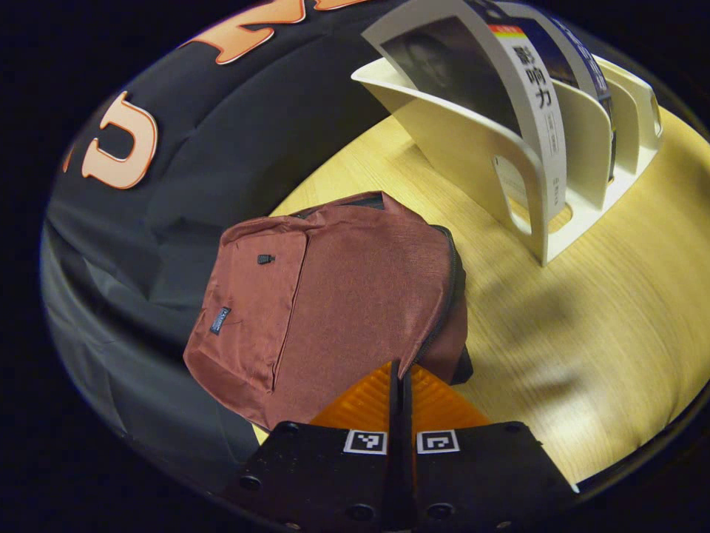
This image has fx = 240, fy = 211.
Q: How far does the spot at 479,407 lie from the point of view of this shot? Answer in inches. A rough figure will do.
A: 6 in or so.
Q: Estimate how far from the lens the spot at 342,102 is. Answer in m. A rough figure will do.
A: 0.39 m, roughly.
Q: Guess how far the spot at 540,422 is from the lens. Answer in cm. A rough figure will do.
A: The spot at 540,422 sits about 11 cm away.
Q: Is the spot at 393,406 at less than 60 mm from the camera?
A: No.
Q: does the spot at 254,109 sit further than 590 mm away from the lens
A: No.
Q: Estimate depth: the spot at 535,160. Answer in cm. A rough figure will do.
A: The camera is 7 cm from the spot at 535,160.
